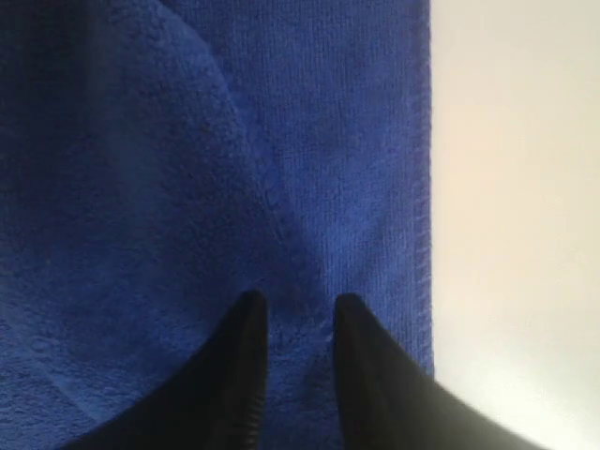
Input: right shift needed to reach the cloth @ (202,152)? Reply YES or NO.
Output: NO.
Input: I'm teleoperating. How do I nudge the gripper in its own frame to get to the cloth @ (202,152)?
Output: Left 2.4 cm, up 4.4 cm, forward 1.3 cm.
